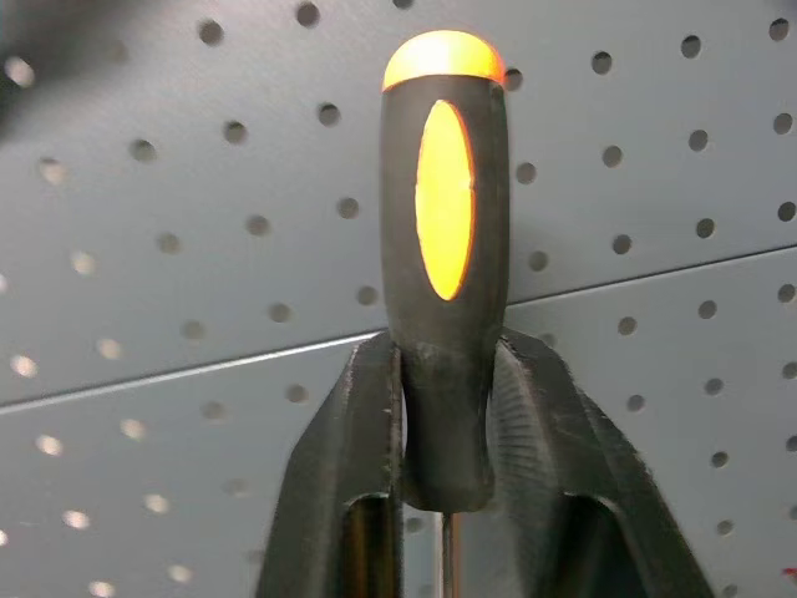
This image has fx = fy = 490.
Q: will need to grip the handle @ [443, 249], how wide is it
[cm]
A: About 2.2 centimeters
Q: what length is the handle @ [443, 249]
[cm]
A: About 8.6 centimeters
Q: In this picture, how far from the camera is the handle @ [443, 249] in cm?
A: About 8.2 centimeters
